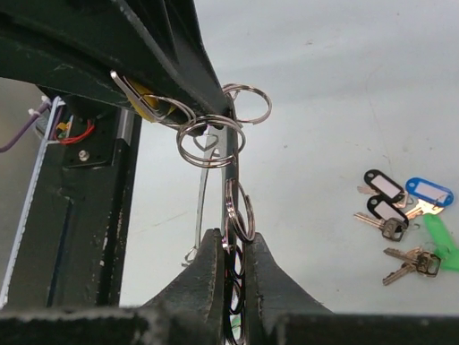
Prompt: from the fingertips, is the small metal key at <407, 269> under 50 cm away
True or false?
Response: True

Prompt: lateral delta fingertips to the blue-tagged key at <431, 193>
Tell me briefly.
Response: That's 20.5 cm to the right.

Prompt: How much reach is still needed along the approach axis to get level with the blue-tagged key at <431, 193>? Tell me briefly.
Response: 17.8 cm or so.

